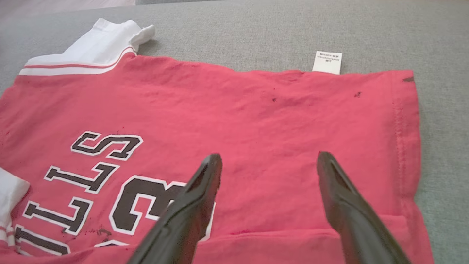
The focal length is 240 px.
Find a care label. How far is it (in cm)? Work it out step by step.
Location: (327, 62)
Opposite edges: (314, 60), (341, 64)
Span in the image = sqrt((341 - 314)^2 + (64 - 60)^2) = 27 px
True span ≈ 2.6 cm
Depth = focal length * true span / span in the image = 240 * 2.6 / 27 = 23.1 cm
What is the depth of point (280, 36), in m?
0.274
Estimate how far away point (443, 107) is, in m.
0.197
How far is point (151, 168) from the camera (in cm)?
17.8
